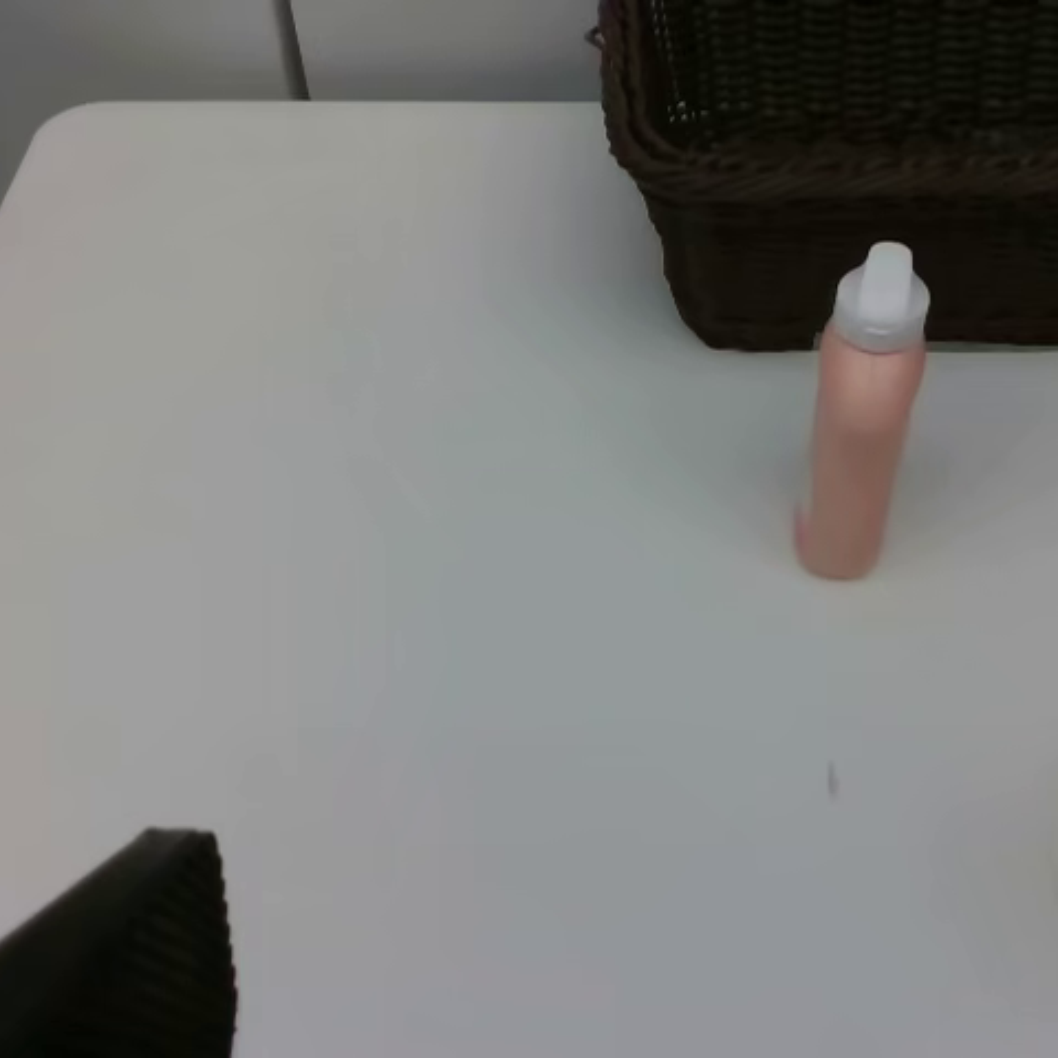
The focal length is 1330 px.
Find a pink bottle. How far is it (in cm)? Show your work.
Pixel: (865, 417)
Edge pixels: (817, 405), (909, 416)
Apparent size = sqrt((909 - 817)**2 + (416 - 405)**2) = 93 px
Physical size ~ 2.8 cm
Distance = focal length * physical size / apparent size = 1330 * 2.8 / 93 = 40.0 cm
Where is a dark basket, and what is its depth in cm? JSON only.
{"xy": [968, 177], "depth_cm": 45.9}
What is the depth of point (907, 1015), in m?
0.367
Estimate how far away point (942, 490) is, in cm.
49.5
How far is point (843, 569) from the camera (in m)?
0.461
